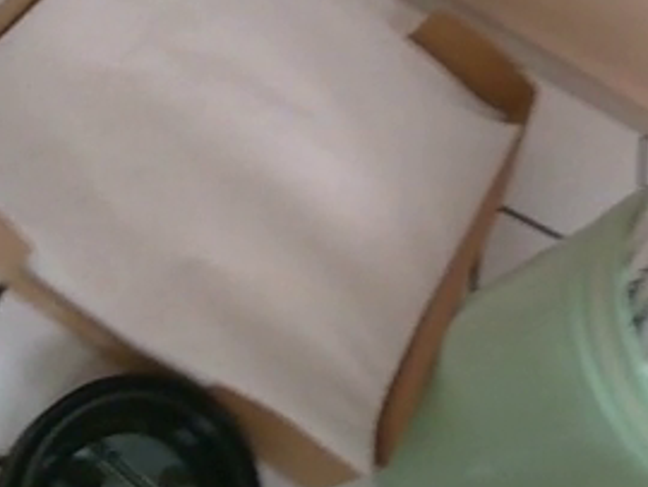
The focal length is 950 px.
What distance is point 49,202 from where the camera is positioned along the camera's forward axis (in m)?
0.327

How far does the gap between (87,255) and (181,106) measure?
82 millimetres

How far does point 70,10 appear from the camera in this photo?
37.2cm

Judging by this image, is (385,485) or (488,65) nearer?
(385,485)

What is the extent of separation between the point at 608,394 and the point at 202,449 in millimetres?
140

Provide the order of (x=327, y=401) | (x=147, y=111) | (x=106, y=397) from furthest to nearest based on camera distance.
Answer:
(x=147, y=111) → (x=327, y=401) → (x=106, y=397)

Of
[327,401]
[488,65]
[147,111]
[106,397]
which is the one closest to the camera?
[106,397]

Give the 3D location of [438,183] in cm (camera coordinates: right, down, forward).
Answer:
(5.0, -2.7, 42.2)

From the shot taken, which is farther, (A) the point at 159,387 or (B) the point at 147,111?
(B) the point at 147,111

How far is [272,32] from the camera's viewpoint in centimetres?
41.5

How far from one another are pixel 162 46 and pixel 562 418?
0.697 ft

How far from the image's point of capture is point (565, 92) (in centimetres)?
54.9

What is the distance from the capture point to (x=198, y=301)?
13.48 inches

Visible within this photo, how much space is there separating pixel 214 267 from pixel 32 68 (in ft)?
0.336

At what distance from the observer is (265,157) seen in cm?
38.7

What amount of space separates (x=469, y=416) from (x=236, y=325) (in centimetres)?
8.8

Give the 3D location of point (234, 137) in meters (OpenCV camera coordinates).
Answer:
(-0.037, -0.043, 0.384)

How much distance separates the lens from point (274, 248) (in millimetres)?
373

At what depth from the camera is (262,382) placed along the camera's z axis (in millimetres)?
326

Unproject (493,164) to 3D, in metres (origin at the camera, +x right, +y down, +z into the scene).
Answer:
(0.077, -0.036, 0.432)

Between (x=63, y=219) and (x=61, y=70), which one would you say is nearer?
(x=63, y=219)

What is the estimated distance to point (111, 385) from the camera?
32.3 centimetres

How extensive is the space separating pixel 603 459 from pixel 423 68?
0.215 meters
